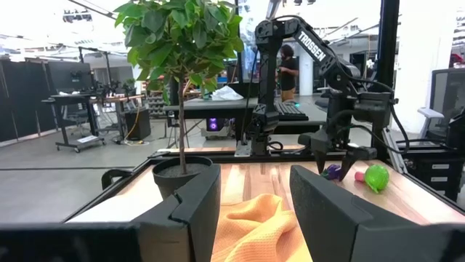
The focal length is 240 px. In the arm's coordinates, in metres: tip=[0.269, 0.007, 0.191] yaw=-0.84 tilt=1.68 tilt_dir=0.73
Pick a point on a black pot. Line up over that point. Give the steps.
Black pot: pixel (168, 184)
Where the gripper would land: below the image
Error right in the image: about -0.149 m
Error up in the image: about 0.324 m
Image right, in the arm's axes = (cos(yaw), sin(yaw)) = (cos(-0.84), sin(-0.84)) = (0.667, -0.745)
Image up, in the arm's axes = (-sin(yaw), cos(yaw)) = (0.745, 0.667)
Move = error right * image right + error up * image up = -0.149 * (0.667, -0.745) + 0.324 * (0.745, 0.667) = (0.142, 0.327) m
Goal = tip + move = (0.269, 0.007) + (0.142, 0.327) = (0.411, 0.334) m
Length of the move = sqrt(0.142^2 + 0.327^2) = 0.357 m
Already lined up (within 0.02 m)? 0.357 >= 0.02, so no
